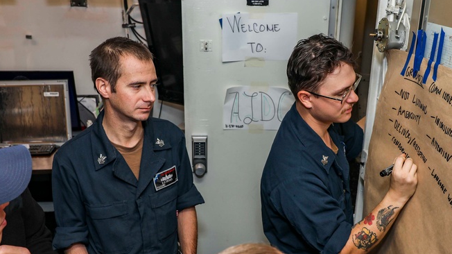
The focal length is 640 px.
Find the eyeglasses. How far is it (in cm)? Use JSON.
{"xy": [344, 94], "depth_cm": 178.3}
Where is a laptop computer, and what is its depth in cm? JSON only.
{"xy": [30, 113], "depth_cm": 279.5}
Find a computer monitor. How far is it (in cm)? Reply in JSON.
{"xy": [164, 41], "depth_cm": 257.9}
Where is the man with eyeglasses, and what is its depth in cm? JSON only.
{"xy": [324, 184], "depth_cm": 175.0}
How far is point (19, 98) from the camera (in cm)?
277.6
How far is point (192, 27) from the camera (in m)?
2.261
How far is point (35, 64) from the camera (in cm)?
306.1
